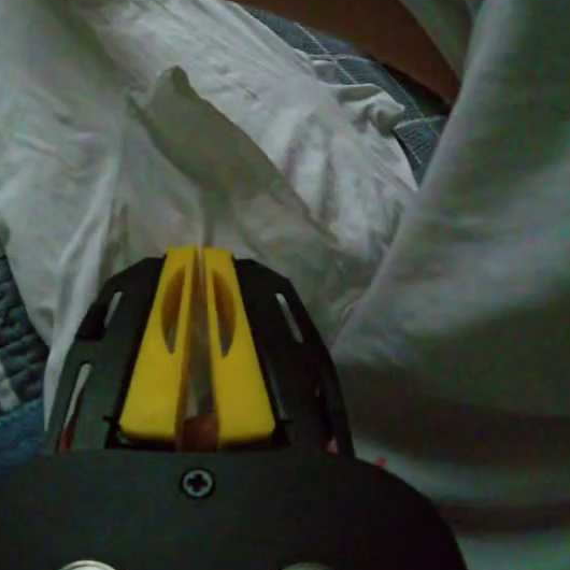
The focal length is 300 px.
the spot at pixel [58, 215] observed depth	168 mm
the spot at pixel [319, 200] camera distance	310 mm
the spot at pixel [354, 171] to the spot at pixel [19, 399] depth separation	239 mm
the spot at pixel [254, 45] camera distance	364 mm
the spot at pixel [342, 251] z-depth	304 mm
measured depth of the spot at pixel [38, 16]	183 mm
